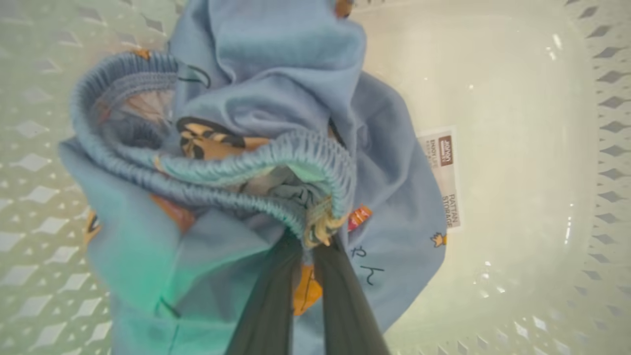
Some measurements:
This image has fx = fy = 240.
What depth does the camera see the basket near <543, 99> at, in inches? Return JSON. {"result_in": 4}
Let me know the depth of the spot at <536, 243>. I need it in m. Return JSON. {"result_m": 0.12}
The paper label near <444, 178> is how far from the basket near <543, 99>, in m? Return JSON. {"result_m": 0.06}
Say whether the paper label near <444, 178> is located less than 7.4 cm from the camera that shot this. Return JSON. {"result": false}
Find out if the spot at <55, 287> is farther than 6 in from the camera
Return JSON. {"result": false}
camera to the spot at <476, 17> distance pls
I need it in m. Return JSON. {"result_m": 0.10}
